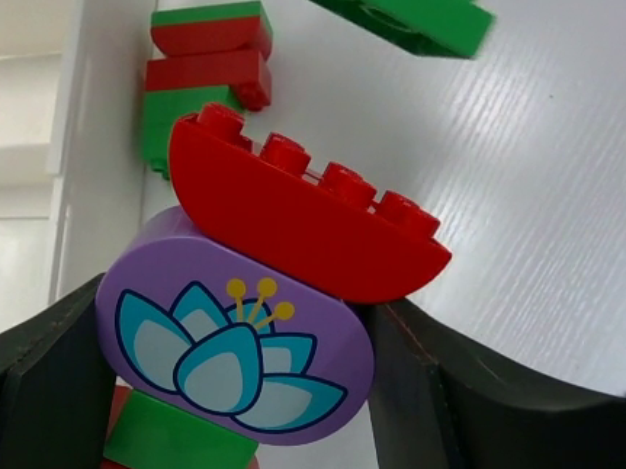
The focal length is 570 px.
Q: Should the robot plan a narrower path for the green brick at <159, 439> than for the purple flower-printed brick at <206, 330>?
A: Yes.
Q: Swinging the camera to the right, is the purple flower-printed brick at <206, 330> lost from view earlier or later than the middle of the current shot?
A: Earlier.
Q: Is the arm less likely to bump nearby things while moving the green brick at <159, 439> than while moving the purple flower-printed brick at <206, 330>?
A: Yes.
